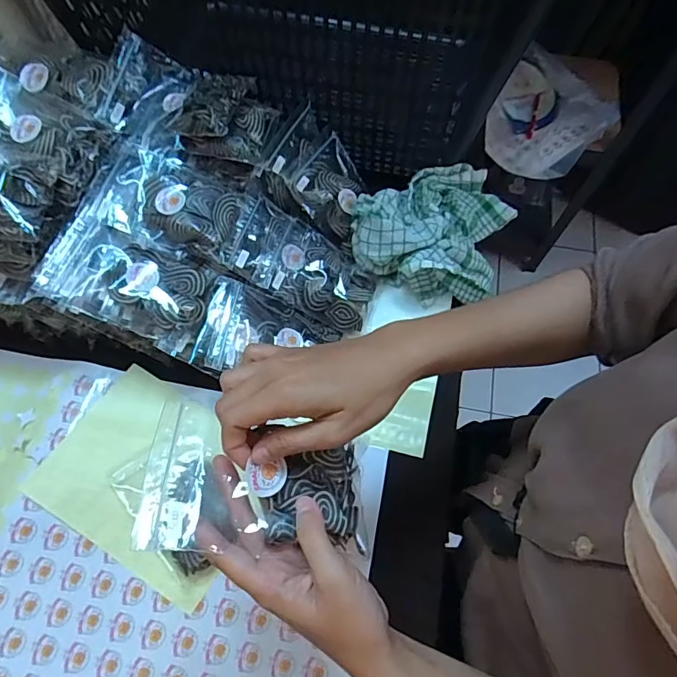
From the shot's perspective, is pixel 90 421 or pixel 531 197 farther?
pixel 531 197

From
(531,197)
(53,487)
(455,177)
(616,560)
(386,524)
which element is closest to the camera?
(616,560)

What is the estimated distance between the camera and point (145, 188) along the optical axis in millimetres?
472

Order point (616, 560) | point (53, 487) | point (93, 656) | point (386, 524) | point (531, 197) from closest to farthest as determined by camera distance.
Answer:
point (616, 560), point (93, 656), point (53, 487), point (386, 524), point (531, 197)

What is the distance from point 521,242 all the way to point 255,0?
129.0cm

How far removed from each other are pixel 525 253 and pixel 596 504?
143.4 centimetres

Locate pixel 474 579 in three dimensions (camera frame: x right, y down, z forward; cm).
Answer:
(12.4, 22.0, 42.1)

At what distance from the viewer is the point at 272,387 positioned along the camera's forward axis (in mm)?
264

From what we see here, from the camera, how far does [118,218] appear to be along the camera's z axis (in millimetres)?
455

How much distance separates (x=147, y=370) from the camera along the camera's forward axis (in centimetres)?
51.9

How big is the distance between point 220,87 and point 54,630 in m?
0.54

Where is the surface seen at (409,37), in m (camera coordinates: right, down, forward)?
(0.066, -0.278, 0.455)

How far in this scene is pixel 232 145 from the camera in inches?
19.71

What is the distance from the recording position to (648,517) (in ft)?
0.52

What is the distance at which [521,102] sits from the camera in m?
1.13

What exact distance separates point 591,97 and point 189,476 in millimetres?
1268

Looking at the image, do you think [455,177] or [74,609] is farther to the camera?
[455,177]

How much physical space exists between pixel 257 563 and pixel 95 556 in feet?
0.89

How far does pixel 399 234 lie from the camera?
1.725 feet

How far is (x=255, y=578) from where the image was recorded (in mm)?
256

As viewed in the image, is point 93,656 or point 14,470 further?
point 14,470

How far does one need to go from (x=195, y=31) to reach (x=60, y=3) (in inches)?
5.89

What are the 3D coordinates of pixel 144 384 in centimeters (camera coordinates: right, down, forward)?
(-21.1, 5.0, 50.9)
